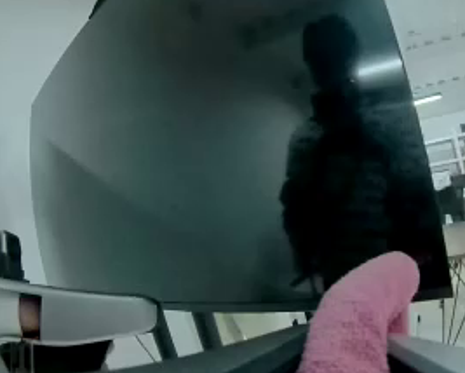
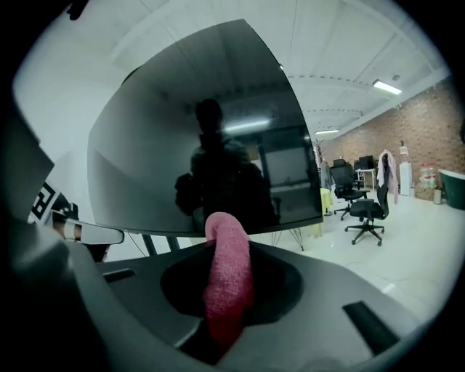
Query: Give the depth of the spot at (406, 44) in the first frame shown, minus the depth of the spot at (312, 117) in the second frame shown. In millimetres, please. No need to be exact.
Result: -487
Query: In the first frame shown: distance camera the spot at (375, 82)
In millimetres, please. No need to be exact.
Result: 227
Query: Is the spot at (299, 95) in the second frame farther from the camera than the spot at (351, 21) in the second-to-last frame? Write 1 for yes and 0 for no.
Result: 1
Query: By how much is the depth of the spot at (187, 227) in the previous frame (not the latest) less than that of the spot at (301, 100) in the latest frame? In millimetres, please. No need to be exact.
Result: 1671
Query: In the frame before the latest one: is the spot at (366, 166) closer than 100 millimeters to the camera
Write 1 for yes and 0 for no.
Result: 0
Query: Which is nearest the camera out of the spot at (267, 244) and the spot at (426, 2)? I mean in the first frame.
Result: spot at (267, 244)
